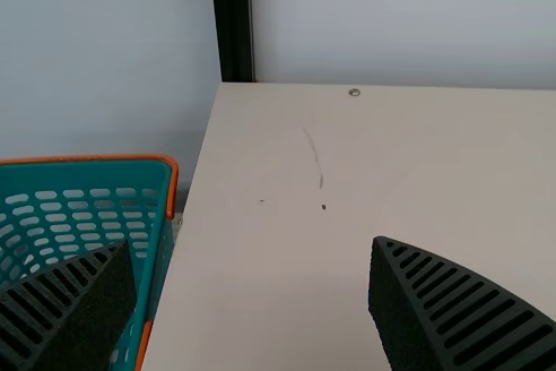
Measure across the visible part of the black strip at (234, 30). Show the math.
Real size ≈ 3.9 cm
Edges: (217, 32), (251, 30)
Apparent size = √((251 − 217)² + (32 − 30)²) = 34 px
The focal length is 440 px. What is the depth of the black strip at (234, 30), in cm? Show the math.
Distance from the camera = focal length × real size ÷ apparent size = 440 × 3.9 ÷ 34 = 50.5 cm
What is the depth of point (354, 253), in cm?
37.1
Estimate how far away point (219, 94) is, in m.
0.537
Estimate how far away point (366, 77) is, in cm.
59.3
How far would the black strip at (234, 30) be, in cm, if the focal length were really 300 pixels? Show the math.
Distance from the camera = focal length × real size ÷ apparent size = 300 × 3.9 ÷ 34 = 34.4 cm
